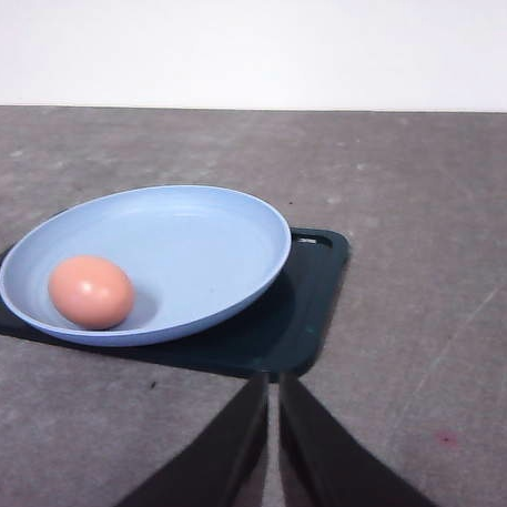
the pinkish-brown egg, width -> ~5 centimetres.
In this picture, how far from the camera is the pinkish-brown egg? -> ~30 centimetres.
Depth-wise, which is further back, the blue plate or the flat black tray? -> The blue plate.
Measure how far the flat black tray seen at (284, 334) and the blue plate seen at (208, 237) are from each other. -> ~13 centimetres.
